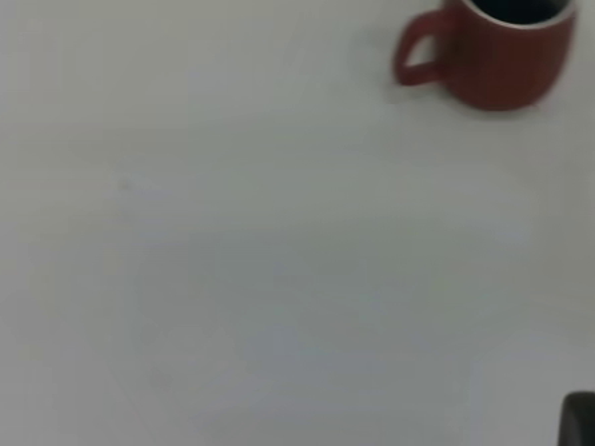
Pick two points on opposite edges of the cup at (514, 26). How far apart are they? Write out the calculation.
Actual span ~ 8.7 cm
Endpoints: (441, 3), (571, 44)
Span in the image = sqrt((571 - 441)**2 + (44 - 3)**2) = 136 px
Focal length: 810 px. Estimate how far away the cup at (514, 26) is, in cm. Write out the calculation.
Depth = focal length * actual span / span in the image = 810 * 8.7 / 136 = 51.8 cm
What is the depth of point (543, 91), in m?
0.561
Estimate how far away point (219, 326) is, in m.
0.509
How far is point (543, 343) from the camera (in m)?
0.505
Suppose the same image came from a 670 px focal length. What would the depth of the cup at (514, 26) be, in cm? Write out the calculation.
Depth = focal length * actual span / span in the image = 670 * 8.7 / 136 = 42.9 cm
